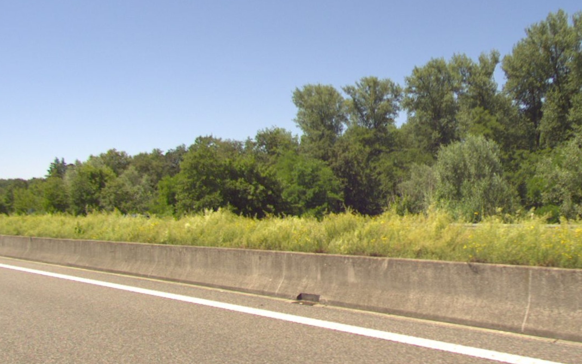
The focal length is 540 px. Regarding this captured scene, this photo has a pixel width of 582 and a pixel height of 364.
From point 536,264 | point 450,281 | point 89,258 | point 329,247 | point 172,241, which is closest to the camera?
point 536,264

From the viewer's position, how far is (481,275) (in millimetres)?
7079

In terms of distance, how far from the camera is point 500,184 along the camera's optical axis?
32.3m

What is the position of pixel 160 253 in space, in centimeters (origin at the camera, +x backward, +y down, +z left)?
(-1403, 173, 318)

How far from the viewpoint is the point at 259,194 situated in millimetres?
62538

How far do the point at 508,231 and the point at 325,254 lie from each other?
10.3 feet

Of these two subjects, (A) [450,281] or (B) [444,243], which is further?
(B) [444,243]

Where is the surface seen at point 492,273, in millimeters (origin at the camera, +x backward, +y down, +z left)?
(-6932, 1182, -2702)

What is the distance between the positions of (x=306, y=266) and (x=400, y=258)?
2.11 m

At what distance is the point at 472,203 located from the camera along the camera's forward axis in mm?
32921

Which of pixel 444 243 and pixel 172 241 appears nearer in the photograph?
pixel 444 243

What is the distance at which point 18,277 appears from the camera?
15345 millimetres

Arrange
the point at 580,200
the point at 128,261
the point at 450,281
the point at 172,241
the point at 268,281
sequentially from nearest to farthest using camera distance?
1. the point at 450,281
2. the point at 268,281
3. the point at 172,241
4. the point at 128,261
5. the point at 580,200

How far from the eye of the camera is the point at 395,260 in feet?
27.1

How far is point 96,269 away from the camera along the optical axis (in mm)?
16467

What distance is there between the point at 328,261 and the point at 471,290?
2.82 meters

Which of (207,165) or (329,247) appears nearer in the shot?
(329,247)

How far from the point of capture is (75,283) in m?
13.1

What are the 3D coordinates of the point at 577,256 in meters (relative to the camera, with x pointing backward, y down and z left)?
(-6.30, 0.89, -3.57)

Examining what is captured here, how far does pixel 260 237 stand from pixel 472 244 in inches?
200

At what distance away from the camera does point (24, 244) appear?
869 inches

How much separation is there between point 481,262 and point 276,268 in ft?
14.5

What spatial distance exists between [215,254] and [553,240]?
7351 mm
